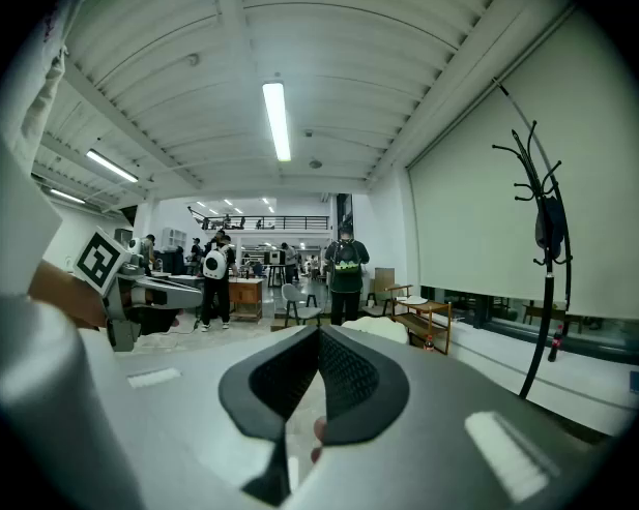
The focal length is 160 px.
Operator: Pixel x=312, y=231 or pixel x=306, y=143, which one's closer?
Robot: pixel x=306, y=143
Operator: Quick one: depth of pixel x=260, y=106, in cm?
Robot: 131 cm
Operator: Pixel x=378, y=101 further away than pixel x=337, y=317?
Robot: nope
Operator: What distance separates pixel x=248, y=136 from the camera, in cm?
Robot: 175 cm
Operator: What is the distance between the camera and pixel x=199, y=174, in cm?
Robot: 246 cm
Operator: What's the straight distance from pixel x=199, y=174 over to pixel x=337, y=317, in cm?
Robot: 363 cm
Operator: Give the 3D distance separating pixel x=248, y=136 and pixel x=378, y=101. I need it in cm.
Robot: 175 cm
